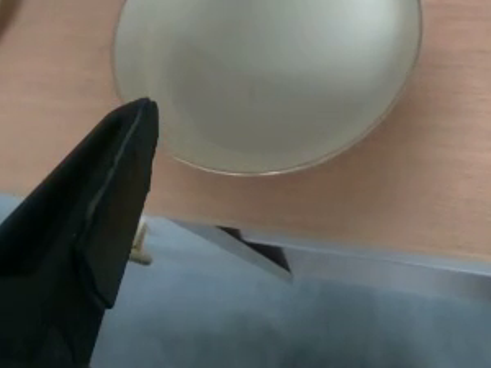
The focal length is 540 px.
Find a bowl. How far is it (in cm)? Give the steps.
Location: (267, 43)
Opposite edges: (115, 38), (419, 38)
Size in pixels = 419 - 115 = 304 px
Actual size ≈ 14.7 cm
Depth = focal length · actual size / size in pixels = 540 · 14.7 / 304 = 26.1 cm
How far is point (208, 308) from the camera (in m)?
0.96
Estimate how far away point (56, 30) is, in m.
0.28
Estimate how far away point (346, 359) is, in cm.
90.8
